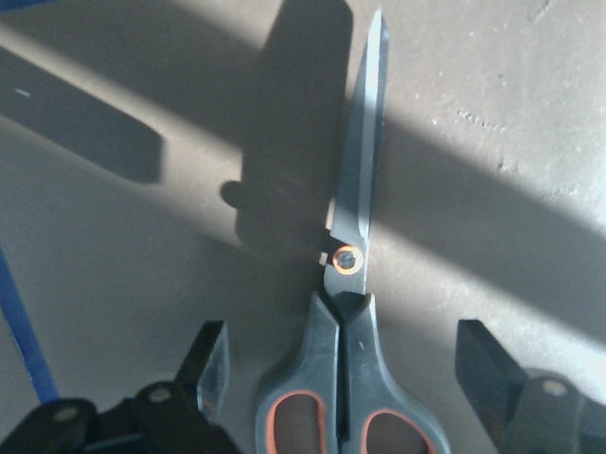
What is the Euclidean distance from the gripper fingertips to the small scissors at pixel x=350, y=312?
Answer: 0.3 in
